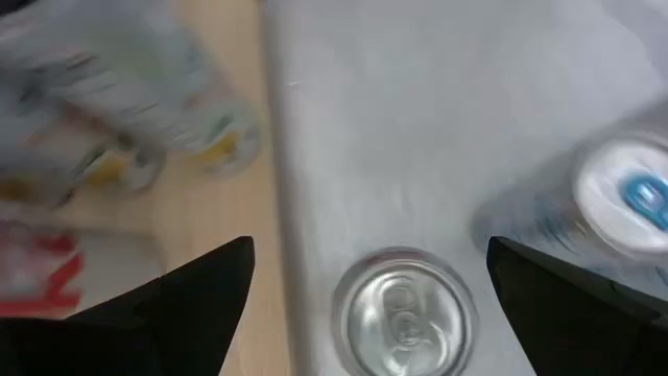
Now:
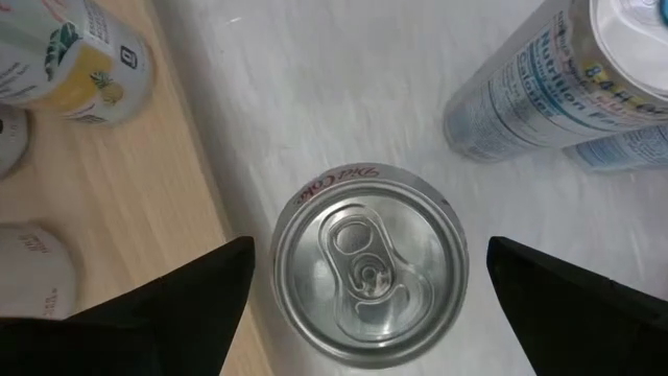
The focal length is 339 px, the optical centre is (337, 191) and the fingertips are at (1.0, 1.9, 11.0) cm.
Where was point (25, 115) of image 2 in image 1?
[160, 155]
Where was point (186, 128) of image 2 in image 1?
[272, 190]
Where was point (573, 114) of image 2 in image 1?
[564, 242]
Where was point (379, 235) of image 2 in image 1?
[418, 302]
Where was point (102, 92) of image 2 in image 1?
[227, 155]
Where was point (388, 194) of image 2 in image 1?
[428, 274]
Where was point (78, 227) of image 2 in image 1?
[172, 246]
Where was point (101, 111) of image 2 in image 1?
[218, 166]
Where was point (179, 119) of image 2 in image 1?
[268, 184]
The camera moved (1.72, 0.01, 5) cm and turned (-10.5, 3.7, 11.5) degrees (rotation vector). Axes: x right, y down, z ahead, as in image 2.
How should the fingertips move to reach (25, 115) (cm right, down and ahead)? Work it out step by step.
In image 1: (160, 155)
Lens distortion: small
With the camera's turn undone = (160, 155) rotated by (10.5, -3.7, -11.5) degrees = (115, 129)
Shift in x = 115 − 25 = 90 px
Pixels from centre = 115 − 337 = -222 px
Depth = (focal length × move right − pixels from centre × move ahead) ÷ shift = (339 × 1.72 − (-222) × 5) ÷ 90 = (583.08 − (-1110)) ÷ 90 = 1693.08 ÷ 90 = 18.8 cm
Right of the camera ≈ -17.5 cm
Down from the camera ≈ -4.3 cm
From the fingertips = (right, down, depth) − fingertips = (-17.5, -4.3, 18.8) − (1.0, 1.9, 11.0) = (-18.5, -6.2, 7.8) cm
Between the fingers? no
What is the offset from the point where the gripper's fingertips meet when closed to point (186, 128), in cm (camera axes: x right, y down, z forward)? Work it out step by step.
In image 1: (272, 190)
Lens distortion: small
With the camera's turn undone = (272, 190) rotated by (10.5, -3.7, -11.5) degrees = (243, 143)
Shift in x = 243 − 186 = 57 px
Pixels from centre = 243 − 337 = -94 px
Depth = (focal length × move right − pixels from centre × move ahead) ÷ shift = (339 × 1.72 − (-94) × 5) ÷ 57 = (583.08 − (-470)) ÷ 57 = 1053.08 ÷ 57 = 18.5 cm
Right of the camera = (x − centre x) × depth ÷ focal length = (186 − 337) × 18.5 ÷ 339 = -8.2 cm
Down from the camera = (y − centre y) × depth ÷ focal length = (128 − 191) × 18.5 ÷ 339 = -3.4 cm
From the fingertips = (right, down, depth) − fingertips = (-8.2, -3.4, 18.5) − (1.0, 1.9, 11.0) = (-9.2, -5.3, 7.5) cm
Between the fingers? no
